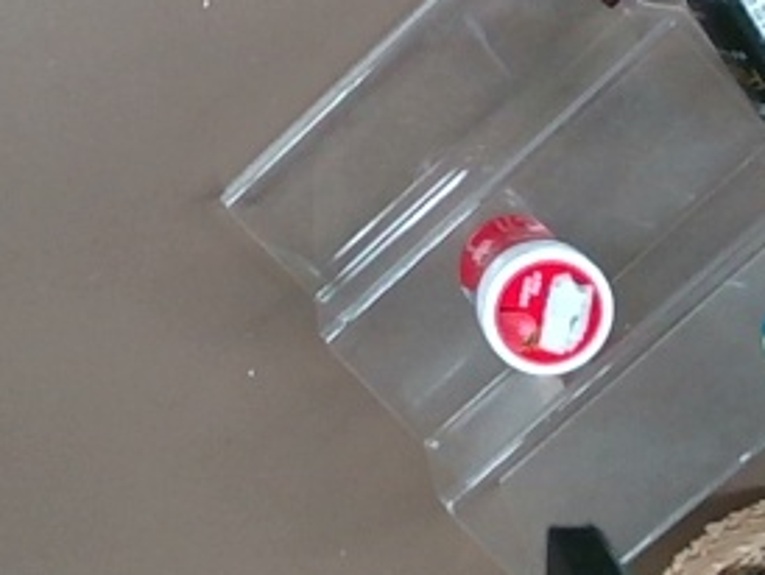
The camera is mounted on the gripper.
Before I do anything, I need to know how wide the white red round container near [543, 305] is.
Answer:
about 46 millimetres
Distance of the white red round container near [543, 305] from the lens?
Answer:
about 402 millimetres
